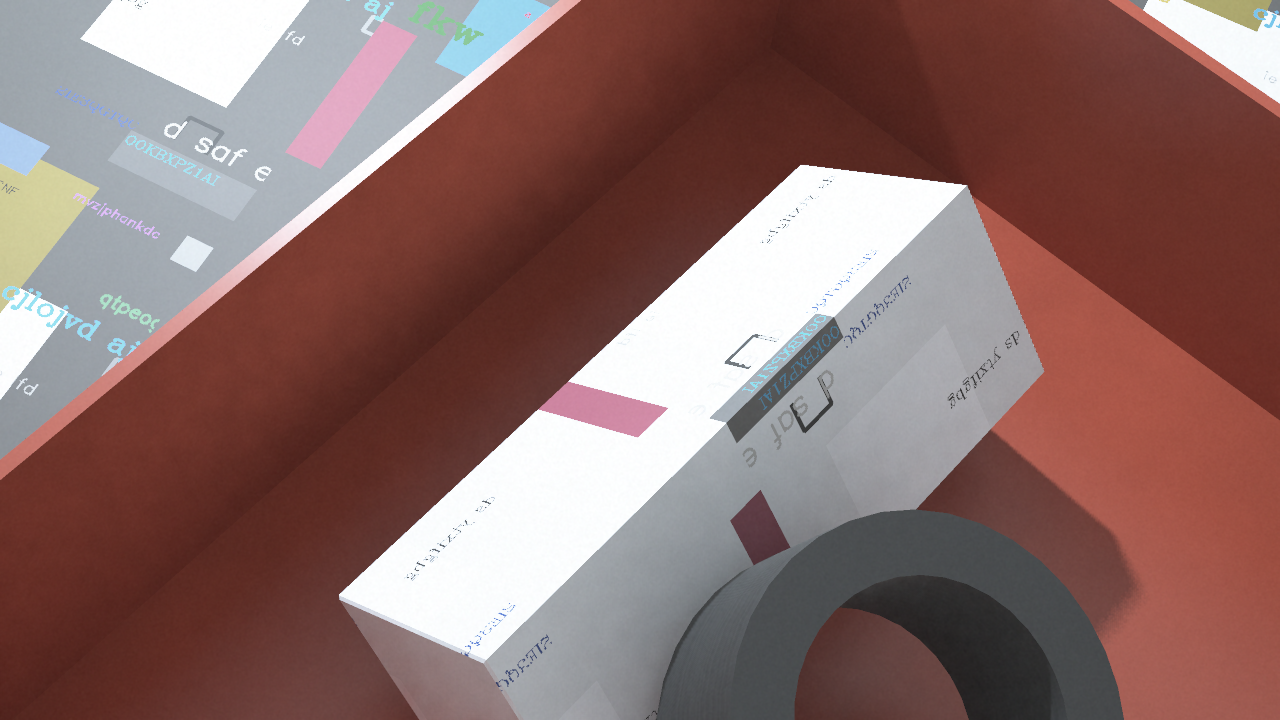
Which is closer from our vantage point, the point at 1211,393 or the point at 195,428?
the point at 195,428

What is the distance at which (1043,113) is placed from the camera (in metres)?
0.687

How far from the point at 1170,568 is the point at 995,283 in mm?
110

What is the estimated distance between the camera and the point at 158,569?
0.637m

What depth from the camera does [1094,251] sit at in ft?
2.344

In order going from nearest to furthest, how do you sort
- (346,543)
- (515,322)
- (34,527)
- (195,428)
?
(34,527)
(195,428)
(346,543)
(515,322)

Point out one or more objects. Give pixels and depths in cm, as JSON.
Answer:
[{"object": "box", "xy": [705, 451], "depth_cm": 57.7}]

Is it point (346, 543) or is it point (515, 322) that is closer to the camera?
point (346, 543)

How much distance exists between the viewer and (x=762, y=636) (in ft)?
1.755

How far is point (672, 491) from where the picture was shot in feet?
1.875

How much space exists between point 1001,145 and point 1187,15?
12.4 centimetres

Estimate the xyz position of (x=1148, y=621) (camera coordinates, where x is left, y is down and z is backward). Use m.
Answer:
(-0.152, 0.078, -0.666)

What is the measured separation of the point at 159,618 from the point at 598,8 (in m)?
0.216

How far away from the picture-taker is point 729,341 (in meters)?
0.611

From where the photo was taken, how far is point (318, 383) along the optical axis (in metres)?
0.643

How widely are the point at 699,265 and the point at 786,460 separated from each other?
0.082m

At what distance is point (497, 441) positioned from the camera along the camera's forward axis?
2.230ft

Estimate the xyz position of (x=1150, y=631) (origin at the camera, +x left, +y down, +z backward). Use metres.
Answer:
(-0.152, 0.081, -0.664)
